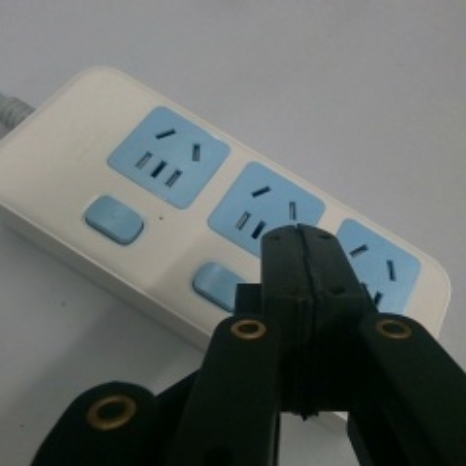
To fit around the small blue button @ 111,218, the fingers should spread 0.012 m.
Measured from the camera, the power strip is 0.148 m away.
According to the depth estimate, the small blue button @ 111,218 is 0.140 m from the camera.
